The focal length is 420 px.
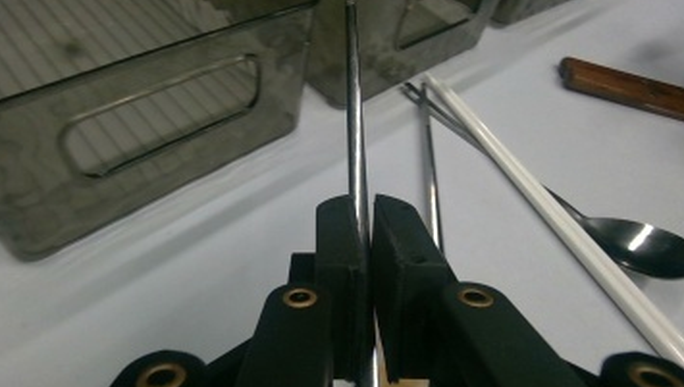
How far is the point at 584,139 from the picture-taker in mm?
286

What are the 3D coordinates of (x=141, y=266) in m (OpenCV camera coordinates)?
(-0.086, 0.032, 0.176)

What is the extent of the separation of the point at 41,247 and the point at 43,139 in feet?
0.186

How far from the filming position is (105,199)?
17.1cm

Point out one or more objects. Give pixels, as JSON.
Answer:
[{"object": "metal chopstick", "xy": [353, 97]}]

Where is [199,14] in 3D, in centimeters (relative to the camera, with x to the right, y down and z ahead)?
(-9.3, -11.7, 27.1)

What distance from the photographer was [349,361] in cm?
7.5

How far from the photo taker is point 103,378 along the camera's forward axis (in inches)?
5.79

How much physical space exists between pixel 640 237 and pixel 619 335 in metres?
0.056

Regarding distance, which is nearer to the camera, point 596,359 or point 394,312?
point 394,312

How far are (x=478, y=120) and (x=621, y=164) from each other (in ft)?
0.320

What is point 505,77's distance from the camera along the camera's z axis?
31.4 cm

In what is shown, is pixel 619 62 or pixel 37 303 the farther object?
pixel 619 62

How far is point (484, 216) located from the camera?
0.229 metres

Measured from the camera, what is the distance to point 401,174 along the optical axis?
0.777 ft

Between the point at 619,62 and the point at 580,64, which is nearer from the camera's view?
the point at 580,64

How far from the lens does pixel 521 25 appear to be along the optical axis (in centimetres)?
36.7

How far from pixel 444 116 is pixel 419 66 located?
4.2 centimetres
